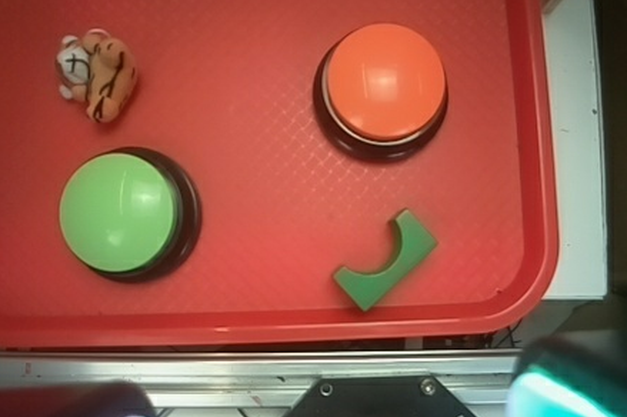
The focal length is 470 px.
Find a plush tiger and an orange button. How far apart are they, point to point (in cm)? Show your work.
Plush tiger: pixel (99, 72), depth ≈ 28.1 cm
Orange button: pixel (384, 84), depth ≈ 28.2 cm
Offset in the image plane ≈ 17.5 cm
Depth offset = 28.2 - 28.1 = 0.1 cm
Total distance = √(offset in the image plane² + depth offset²) = √(17.5² + 0.1²) = 17.5 cm
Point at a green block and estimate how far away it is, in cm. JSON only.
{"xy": [397, 269], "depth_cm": 29.3}
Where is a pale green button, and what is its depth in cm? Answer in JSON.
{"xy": [123, 212], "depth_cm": 27.2}
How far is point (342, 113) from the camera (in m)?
0.285
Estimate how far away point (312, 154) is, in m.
0.309
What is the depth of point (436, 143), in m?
0.313
